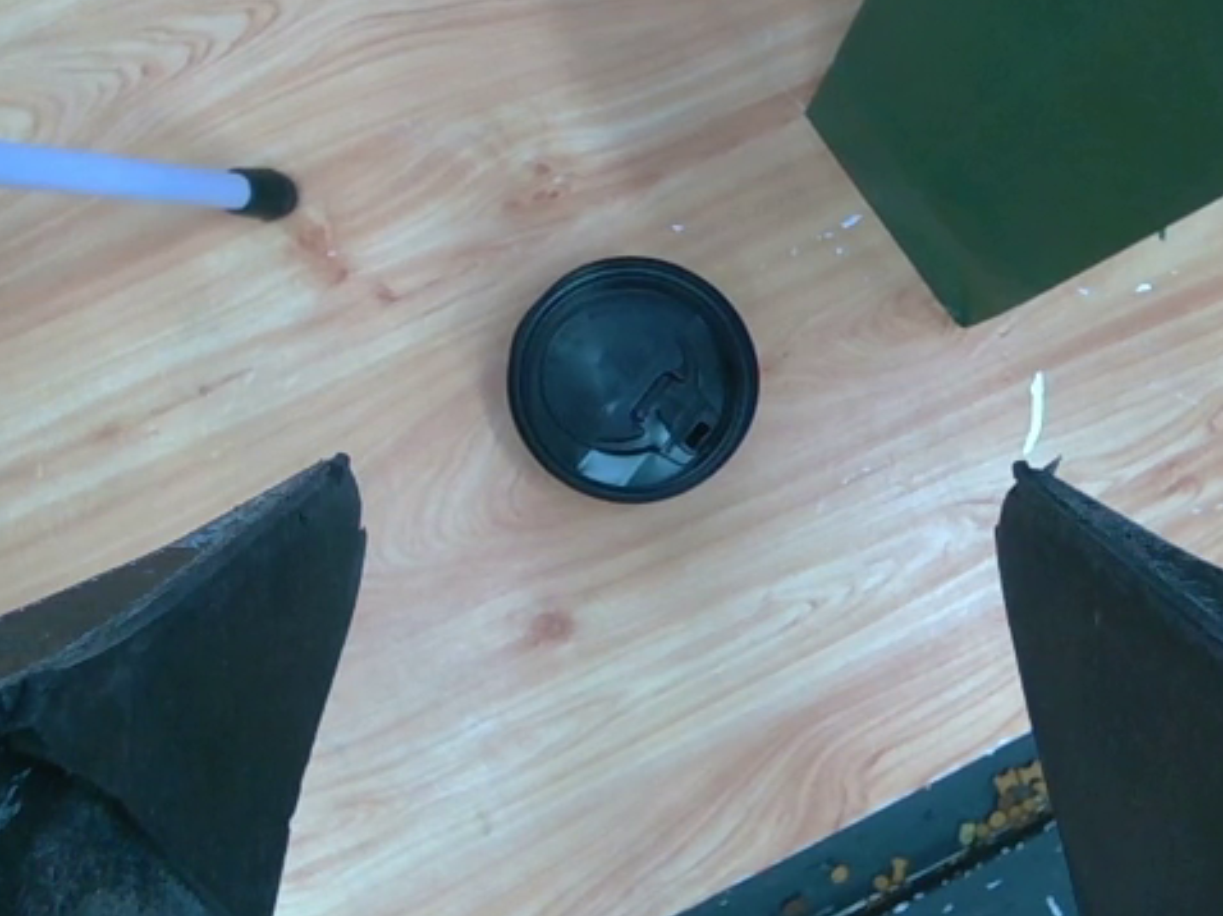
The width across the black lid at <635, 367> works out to 9.1 cm.
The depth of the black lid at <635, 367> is 41.7 cm.
